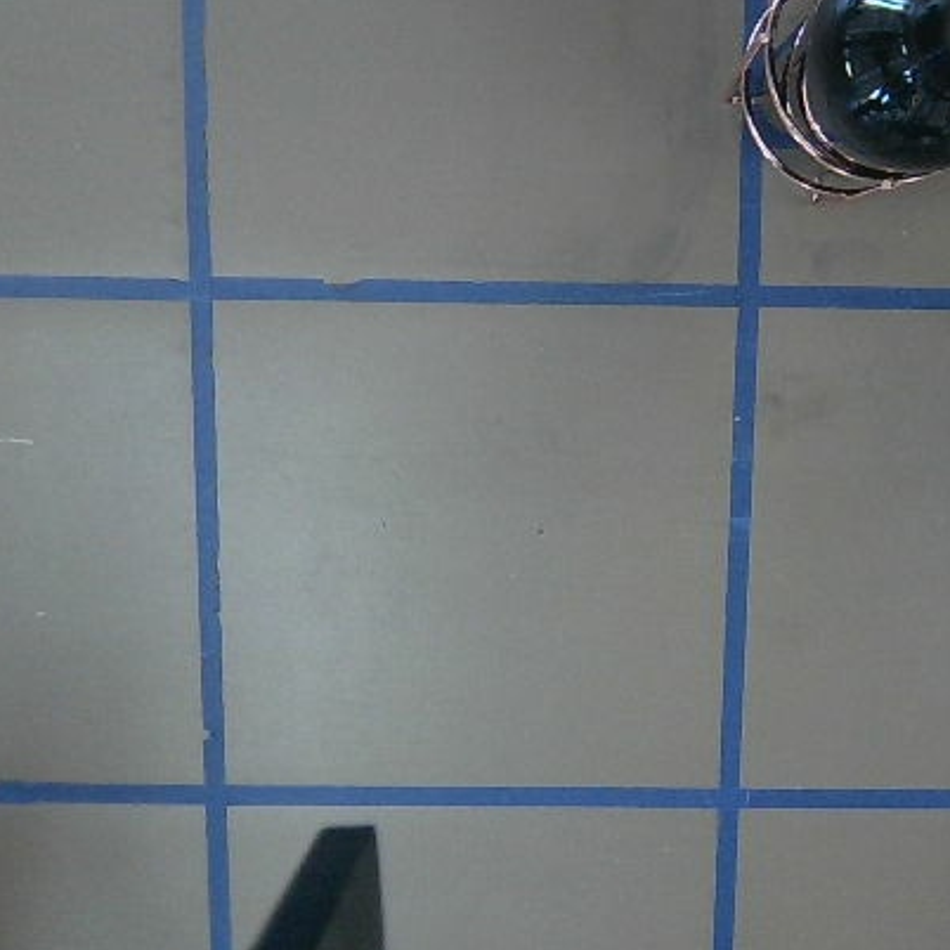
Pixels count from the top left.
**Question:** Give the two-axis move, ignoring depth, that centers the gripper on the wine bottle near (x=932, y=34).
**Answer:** right by 3 inches, up by 6 inches

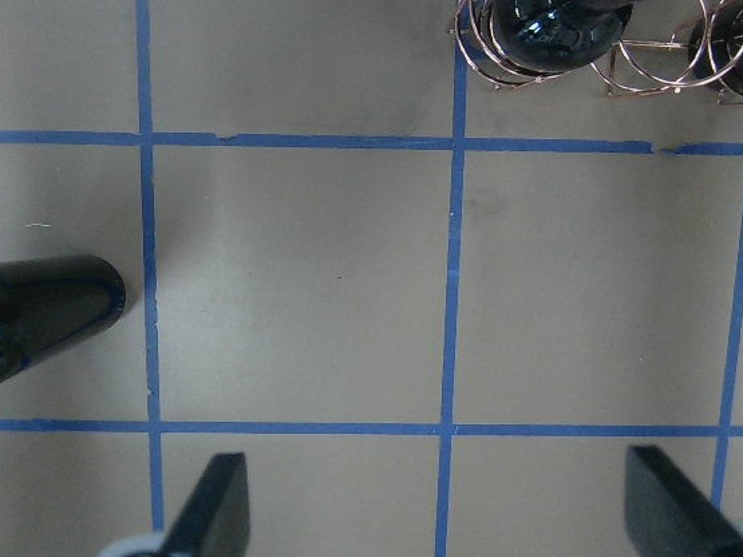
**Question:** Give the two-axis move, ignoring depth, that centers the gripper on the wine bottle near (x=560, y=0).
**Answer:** right by 3 inches, up by 6 inches

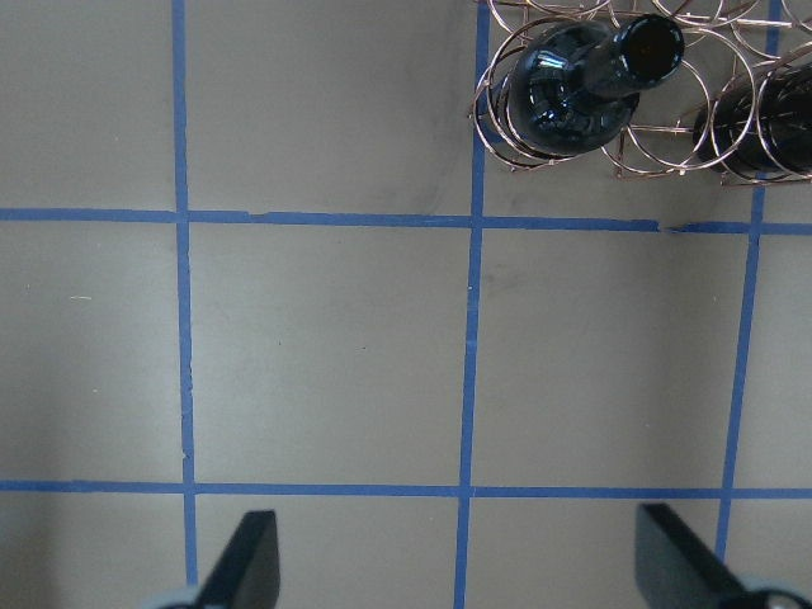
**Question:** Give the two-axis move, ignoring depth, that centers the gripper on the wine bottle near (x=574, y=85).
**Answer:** right by 3 inches, up by 6 inches

